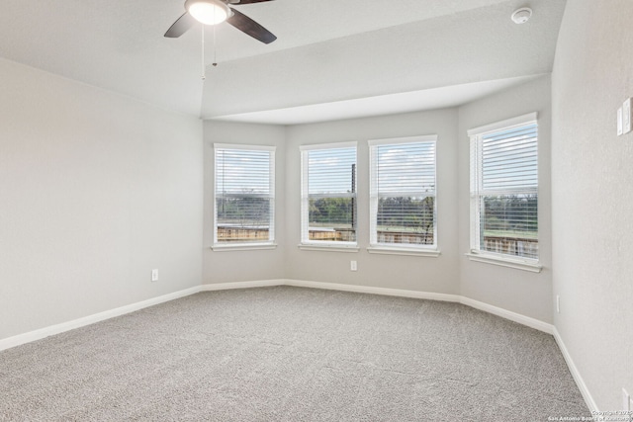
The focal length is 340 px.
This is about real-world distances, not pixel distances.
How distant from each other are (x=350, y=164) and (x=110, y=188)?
9.91 ft

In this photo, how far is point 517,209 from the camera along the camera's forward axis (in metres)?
3.58

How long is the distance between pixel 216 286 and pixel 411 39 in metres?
3.95

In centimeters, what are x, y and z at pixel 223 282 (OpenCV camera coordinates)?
(-136, 103, 491)

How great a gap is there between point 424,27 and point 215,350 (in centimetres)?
325

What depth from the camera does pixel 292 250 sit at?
5172 mm

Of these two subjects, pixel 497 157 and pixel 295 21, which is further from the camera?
pixel 497 157

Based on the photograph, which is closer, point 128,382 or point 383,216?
point 128,382

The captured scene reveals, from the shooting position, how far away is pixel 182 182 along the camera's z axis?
459 cm

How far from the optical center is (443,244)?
14.2ft

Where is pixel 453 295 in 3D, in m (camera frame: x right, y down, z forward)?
(1.73, 1.08, 4.28)

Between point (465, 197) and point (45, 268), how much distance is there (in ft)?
14.9

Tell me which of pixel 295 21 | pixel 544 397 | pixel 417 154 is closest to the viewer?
pixel 544 397

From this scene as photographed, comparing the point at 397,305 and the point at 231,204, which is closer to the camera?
the point at 397,305

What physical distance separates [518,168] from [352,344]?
2494 millimetres

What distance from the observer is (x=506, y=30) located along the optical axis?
278 cm

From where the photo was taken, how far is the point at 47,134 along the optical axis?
10.5ft

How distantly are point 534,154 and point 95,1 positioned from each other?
13.3 ft

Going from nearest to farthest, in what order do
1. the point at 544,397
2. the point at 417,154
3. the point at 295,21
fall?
the point at 544,397 < the point at 295,21 < the point at 417,154

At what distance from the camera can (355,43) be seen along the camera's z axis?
124 inches

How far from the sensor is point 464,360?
264 centimetres

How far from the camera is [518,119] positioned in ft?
11.4

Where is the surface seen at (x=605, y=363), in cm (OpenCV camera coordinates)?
(146, 77, 170)
